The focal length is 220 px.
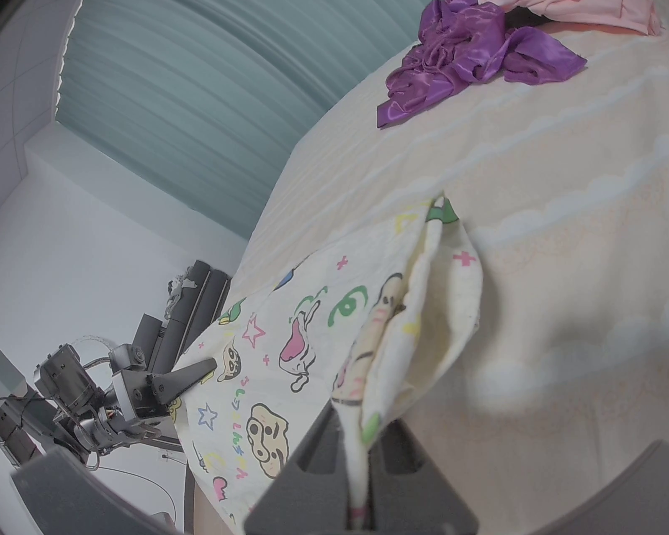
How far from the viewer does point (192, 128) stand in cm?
132.4

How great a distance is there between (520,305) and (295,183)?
0.581m

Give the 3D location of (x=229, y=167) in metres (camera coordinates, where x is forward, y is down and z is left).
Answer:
(1.618, -0.827, 0.871)

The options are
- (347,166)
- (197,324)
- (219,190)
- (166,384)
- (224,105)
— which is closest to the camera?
(166,384)

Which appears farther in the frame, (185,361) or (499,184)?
(185,361)

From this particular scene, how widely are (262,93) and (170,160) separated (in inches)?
40.27

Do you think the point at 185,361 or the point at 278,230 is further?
the point at 278,230

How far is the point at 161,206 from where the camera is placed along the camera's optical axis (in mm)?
1680

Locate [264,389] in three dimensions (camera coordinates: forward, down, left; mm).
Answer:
(122, 76, 45)

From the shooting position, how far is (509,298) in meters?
0.082

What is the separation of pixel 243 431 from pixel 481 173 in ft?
0.798

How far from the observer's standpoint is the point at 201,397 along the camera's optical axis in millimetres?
158

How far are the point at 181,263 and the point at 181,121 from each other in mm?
1245

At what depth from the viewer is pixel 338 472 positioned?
43 millimetres

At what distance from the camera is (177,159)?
1514mm

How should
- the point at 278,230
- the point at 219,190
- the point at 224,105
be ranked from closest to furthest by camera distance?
the point at 278,230 → the point at 224,105 → the point at 219,190

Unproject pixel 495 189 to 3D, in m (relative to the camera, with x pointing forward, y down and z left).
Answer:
(0.113, -0.052, -0.102)

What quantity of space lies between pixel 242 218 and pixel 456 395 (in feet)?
7.461

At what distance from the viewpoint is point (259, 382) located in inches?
5.06

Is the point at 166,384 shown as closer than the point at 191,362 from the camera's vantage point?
Yes

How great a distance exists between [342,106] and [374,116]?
0.567 m

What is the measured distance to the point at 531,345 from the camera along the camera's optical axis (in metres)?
0.065

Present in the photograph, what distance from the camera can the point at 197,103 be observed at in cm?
117.9
